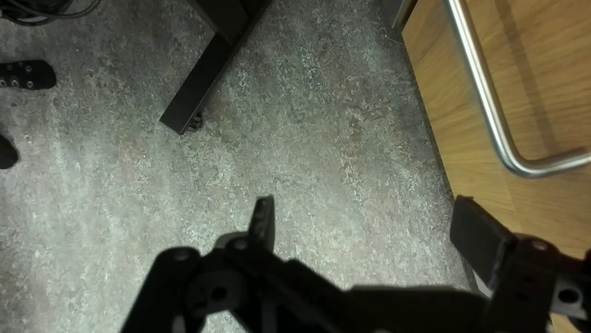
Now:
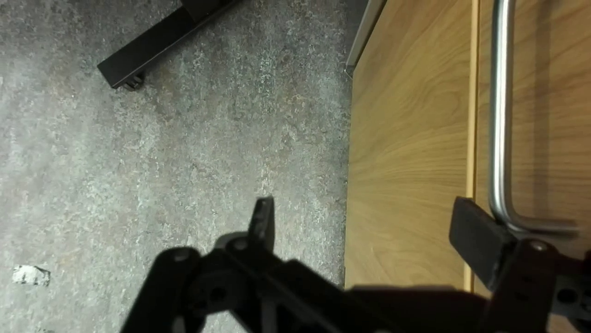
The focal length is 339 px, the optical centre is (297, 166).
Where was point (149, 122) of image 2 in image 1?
[220, 154]
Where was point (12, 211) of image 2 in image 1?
[131, 278]
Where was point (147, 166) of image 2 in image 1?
[234, 195]
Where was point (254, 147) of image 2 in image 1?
[325, 141]
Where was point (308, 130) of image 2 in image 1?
[371, 106]
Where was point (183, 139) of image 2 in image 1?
[258, 158]
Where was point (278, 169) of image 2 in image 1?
[356, 153]
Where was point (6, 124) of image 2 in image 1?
[97, 202]
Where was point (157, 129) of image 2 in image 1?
[230, 158]
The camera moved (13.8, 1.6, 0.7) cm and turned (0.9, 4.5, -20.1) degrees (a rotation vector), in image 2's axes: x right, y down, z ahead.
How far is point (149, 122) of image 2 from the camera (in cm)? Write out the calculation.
Same point in image 1: (220, 154)
Lens distortion: small
Corrected for the turn = (220, 154) rotated by (-0.9, -4.5, 20.1) degrees = (200, 128)
Shift in x = 200 - 149 = 51 px
Pixels from centre = 200 - 297 = -97 px
Depth = (focal length * move right - pixels from centre * move ahead) / shift = (339 * 13.8 - (-97) * 0.7) / 51 = (4678.2 - (-67.9)) / 51 = 4746.1 / 51 = 93.1 cm
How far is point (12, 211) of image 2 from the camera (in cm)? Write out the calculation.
Same point in image 1: (131, 278)
Lens distortion: small
Corrected for the turn = (131, 278) rotated by (-0.9, -4.5, 20.1) degrees = (65, 217)
Shift in x = 65 - 12 = 53 px
Pixels from centre = 65 - 297 = -232 px
Depth = (focal length * move right - pixels from centre * move ahead) / shift = (339 * 13.8 - (-232) * 0.7) / 53 = (4678.2 - (-162.4)) / 53 = 4840.6 / 53 = 91.3 cm
